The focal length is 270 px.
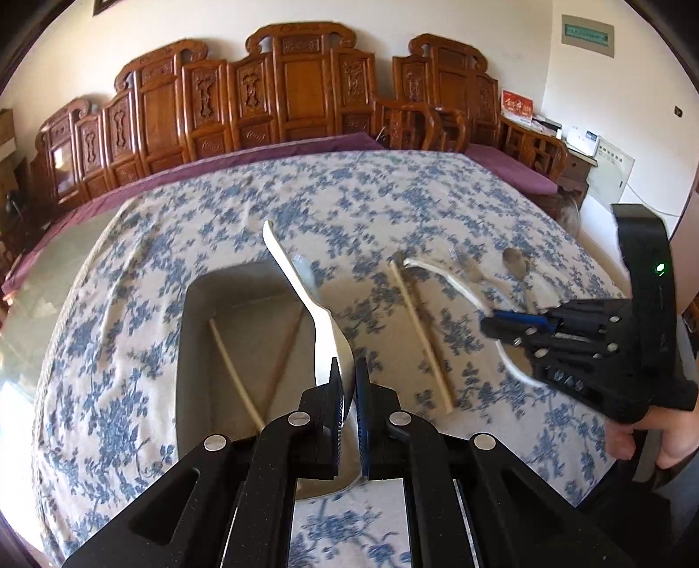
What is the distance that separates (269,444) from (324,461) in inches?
0.62

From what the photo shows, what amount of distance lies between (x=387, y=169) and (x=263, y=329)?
47.2 cm

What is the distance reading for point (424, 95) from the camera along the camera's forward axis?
1.140m

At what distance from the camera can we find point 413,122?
0.834 meters

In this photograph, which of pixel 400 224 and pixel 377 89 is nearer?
pixel 400 224

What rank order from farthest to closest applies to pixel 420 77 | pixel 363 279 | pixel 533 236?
pixel 420 77 → pixel 533 236 → pixel 363 279

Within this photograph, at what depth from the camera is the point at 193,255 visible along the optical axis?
1.116 feet

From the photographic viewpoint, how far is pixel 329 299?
11.42 inches

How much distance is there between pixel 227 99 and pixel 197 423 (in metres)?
1.309

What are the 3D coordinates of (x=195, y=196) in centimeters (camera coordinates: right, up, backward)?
(-32.5, 19.0, -48.6)

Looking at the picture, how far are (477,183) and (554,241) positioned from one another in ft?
0.772

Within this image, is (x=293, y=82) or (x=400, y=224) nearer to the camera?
(x=400, y=224)

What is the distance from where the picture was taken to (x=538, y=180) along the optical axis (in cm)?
94.2

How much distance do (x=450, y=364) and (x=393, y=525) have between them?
0.154m

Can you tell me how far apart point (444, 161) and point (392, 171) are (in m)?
0.210

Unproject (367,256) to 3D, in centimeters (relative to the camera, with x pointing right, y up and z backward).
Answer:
(2.3, 3.5, -34.4)

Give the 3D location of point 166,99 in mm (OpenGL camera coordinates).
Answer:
(-850, 882, -832)

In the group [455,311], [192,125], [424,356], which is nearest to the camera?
[424,356]

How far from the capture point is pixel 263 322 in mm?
263

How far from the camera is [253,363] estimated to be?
23.1 centimetres

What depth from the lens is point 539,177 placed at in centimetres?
98.0

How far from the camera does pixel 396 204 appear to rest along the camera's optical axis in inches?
17.66

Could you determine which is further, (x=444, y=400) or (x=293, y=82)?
(x=293, y=82)
